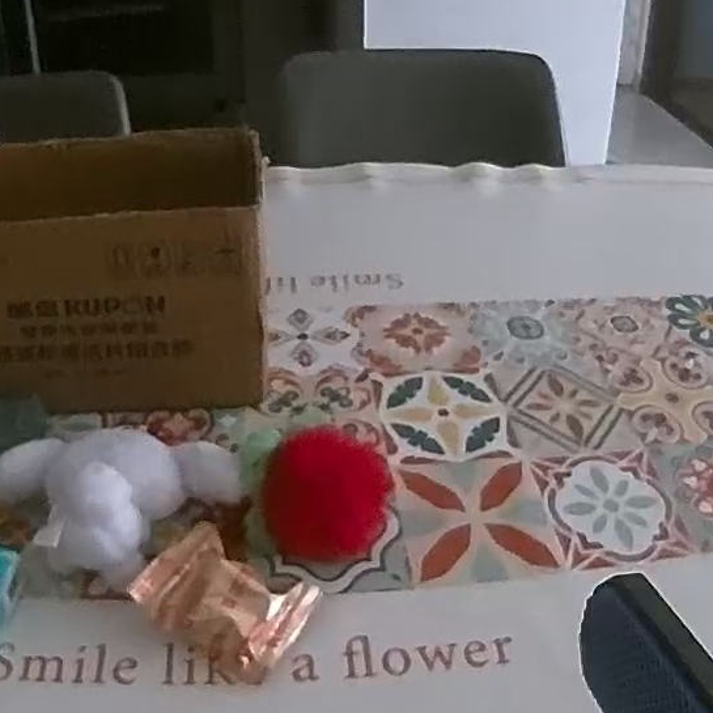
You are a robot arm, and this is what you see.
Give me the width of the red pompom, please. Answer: About 6.8 cm across.
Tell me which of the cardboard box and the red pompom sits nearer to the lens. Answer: The red pompom sits closer.
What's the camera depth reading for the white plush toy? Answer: About 40.9 cm from the camera.
